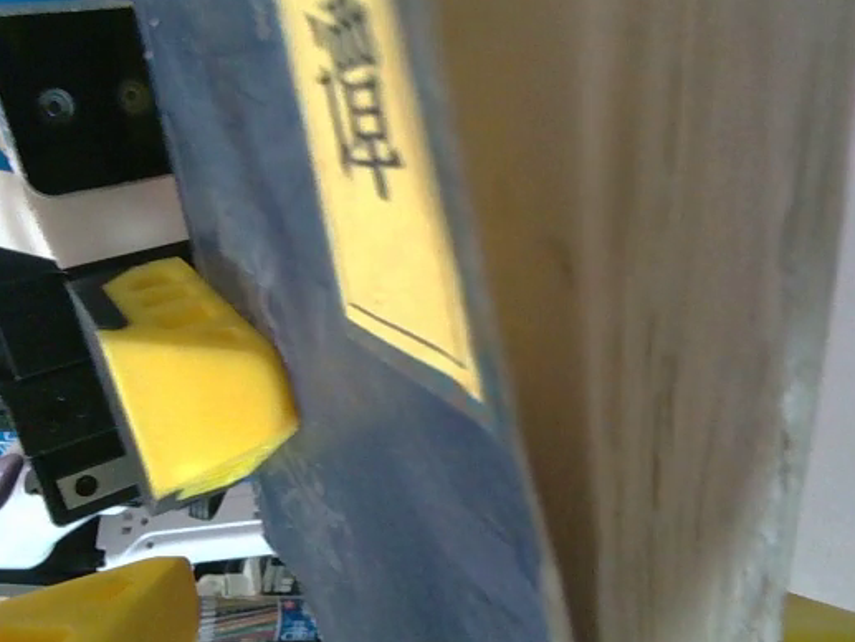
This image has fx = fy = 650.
In a straight line, how far is the cover near column 381, row 505 from the fingertips in m? Answer: about 0.018m
